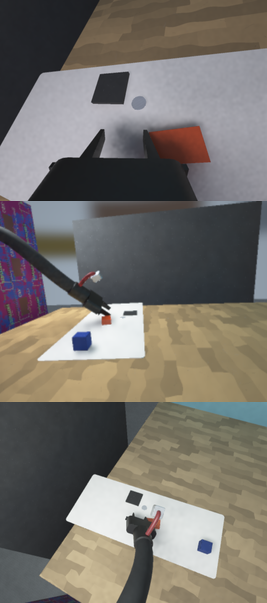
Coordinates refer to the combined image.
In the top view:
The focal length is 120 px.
Does the block at pixel (181, 145) lie farther from the camera than the tile at pixel (111, 88)? (Y/N)
N.
How long would a straight line from the block at pixel (181, 145) to the coin at pixel (139, 103) be? Tell me briefly.
That's roughly 84 millimetres.
Estimate the distance that separates the tile at pixel (111, 88) and point (56, 79). Tell me briefly.
They're about 167 millimetres apart.
Depth check: which is nearer the camera, the coin at pixel (139, 103) or point (23, 112)? Tell me briefly.
The coin at pixel (139, 103) sits closer.
